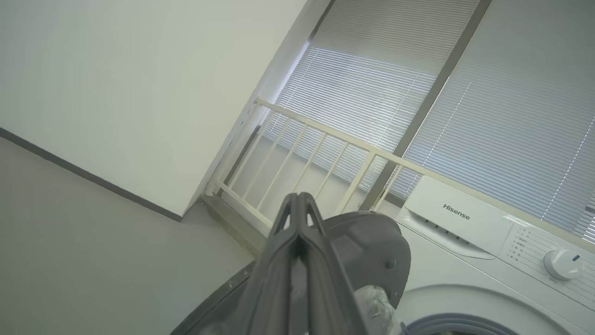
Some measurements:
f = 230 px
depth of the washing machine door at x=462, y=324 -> 17.7 inches
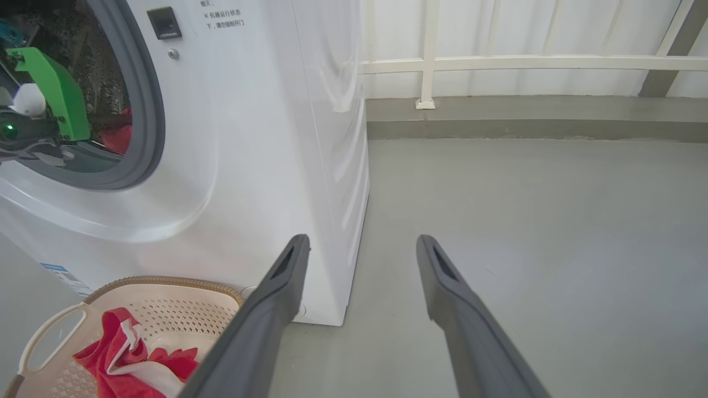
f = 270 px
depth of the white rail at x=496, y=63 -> 38.6 inches
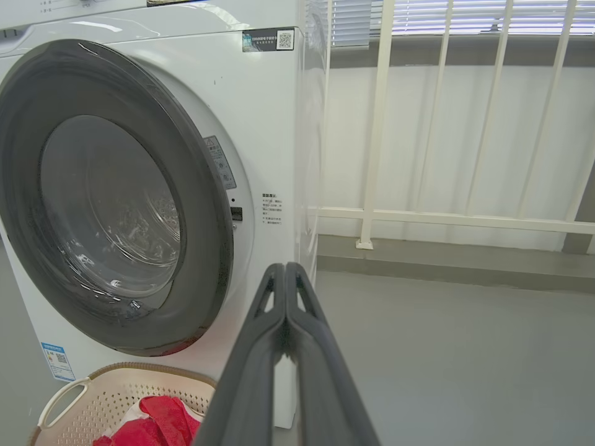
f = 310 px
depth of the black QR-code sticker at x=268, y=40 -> 15.7 inches
